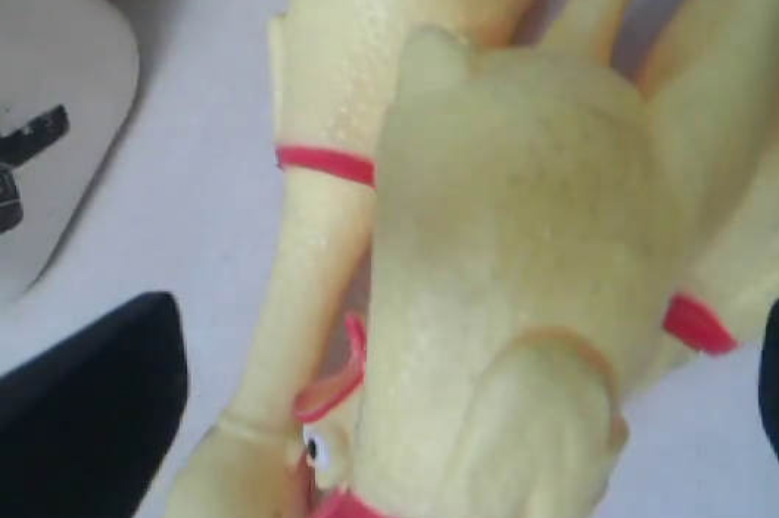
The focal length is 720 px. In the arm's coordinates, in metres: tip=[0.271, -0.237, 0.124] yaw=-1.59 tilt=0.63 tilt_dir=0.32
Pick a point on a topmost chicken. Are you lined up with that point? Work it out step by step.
Topmost chicken: pixel (516, 231)
Where the gripper would land if it went straight down: (510, 341)
Gap right in the picture ≈ 0.003 m
Gap up in the picture ≈ 0.021 m
Picture right, in the arm's axes = (cos(yaw), sin(yaw)) = (cos(-1.59), sin(-1.59)) = (-0.019, -1.000)
Picture up, in the arm's axes = (-sin(yaw), cos(yaw)) = (1.000, -0.019)
Move = gap right · picture right + gap up · picture up = 0.003 · (-0.019, -1.000) + 0.021 · (1.000, -0.019) = (0.021, -0.003) m
New position = tip + move = (0.271, -0.237) + (0.021, -0.003) = (0.292, -0.240) m
Distance to move = √(0.021² + (-0.003)²) = 0.021 m
Lined up (within 0.02 m)? 0.021 ≥ 0.02, so no
